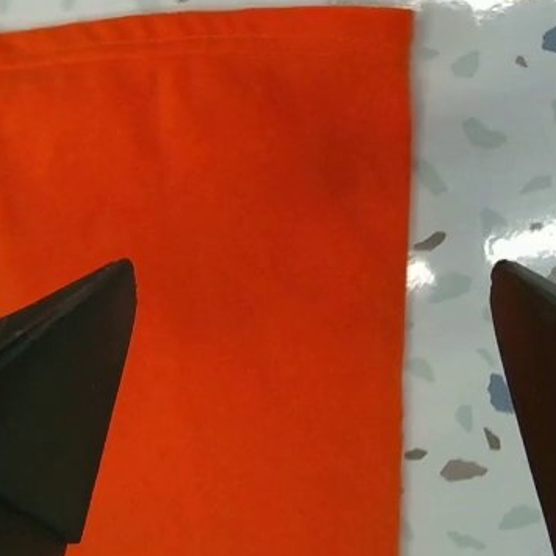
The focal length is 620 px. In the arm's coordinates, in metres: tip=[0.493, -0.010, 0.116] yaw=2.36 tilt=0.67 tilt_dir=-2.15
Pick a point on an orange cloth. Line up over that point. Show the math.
Orange cloth: pixel (219, 149)
Where the gripper would land: (357, 187)
Gap right in the picture ≈ -0.058 m
Gap up in the picture ≈ 0.014 m
Picture right, in the arm's axes = (cos(yaw), sin(yaw)) = (cos(2.36), sin(2.36)) = (-0.710, 0.704)
Picture up, in the arm's axes = (-sin(yaw), cos(yaw)) = (-0.704, -0.710)
Move = gap right · picture right + gap up · picture up = -0.058 · (-0.710, 0.704) + 0.014 · (-0.704, -0.710) = (0.031, -0.051) m
Goal = tip + move = (0.493, -0.010) + (0.031, -0.051) = (0.524, -0.061) m
Distance to move = √(0.031² + (-0.051)²) = 0.060 m
Lined up to begin with (within 0.02 m)? 0.060 ≥ 0.02, so no
